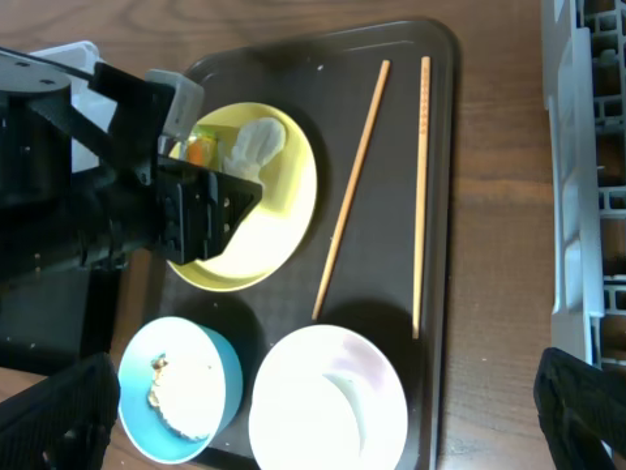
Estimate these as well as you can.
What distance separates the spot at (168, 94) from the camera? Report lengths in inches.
Estimated at 11.0 inches.
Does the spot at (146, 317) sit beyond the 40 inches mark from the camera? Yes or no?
No.
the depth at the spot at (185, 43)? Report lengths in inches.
Depth: 19.7 inches.
